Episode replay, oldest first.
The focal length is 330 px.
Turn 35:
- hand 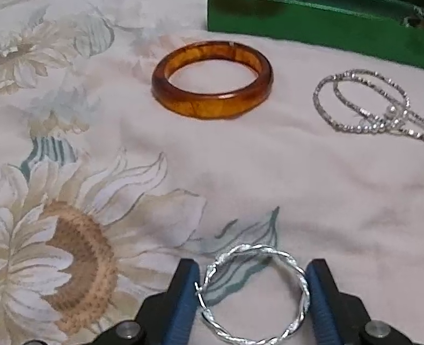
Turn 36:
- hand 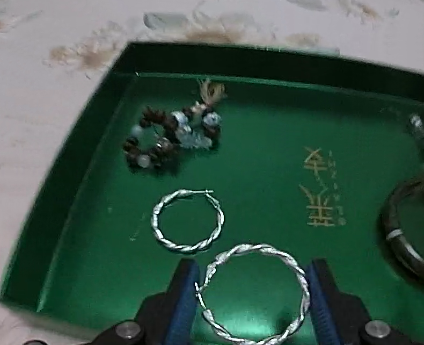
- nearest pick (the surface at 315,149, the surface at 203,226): The surface at 203,226.
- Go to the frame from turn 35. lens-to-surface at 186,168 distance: 15.3 cm.
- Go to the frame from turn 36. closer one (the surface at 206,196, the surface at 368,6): The surface at 206,196.
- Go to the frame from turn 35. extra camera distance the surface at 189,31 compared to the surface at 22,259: 13.6 cm.
